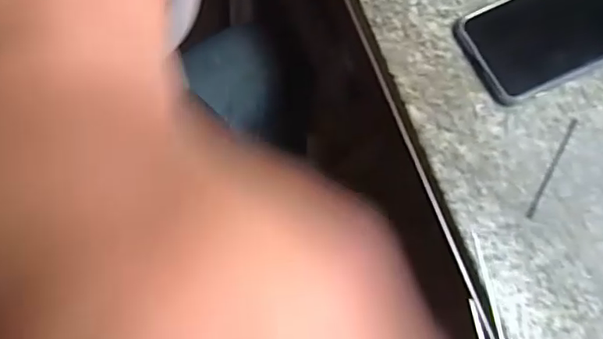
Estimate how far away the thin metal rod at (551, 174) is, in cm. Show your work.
Endpoints: (576, 118), (527, 219)
Real span ≈ 7.7 cm
Span in pixels = sqrt((576 - 527)^2 + (219 - 118)^2) = 112 px
Focal length ≈ 550 px
Depth = focal length * real span / span in pixels = 550 * 7.7 / 112 = 37.8 cm
